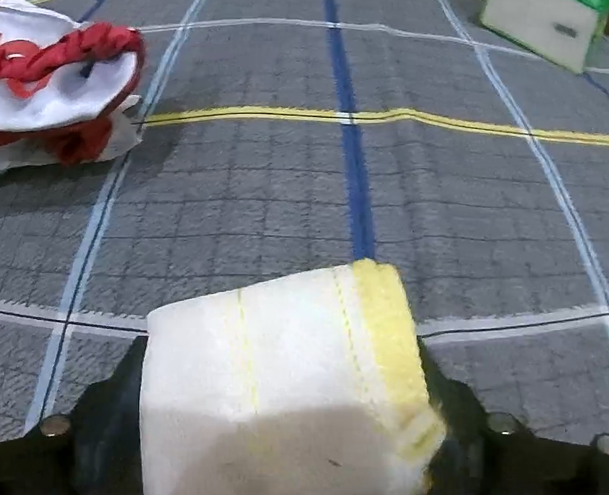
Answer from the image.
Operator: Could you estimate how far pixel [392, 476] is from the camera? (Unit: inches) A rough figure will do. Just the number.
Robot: 3
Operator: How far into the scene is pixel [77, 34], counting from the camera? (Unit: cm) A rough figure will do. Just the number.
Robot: 14
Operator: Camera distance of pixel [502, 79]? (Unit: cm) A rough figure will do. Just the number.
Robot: 23
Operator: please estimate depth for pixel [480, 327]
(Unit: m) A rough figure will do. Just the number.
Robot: 0.13
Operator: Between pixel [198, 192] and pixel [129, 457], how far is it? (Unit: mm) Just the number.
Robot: 110
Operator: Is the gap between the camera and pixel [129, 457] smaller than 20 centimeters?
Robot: Yes.
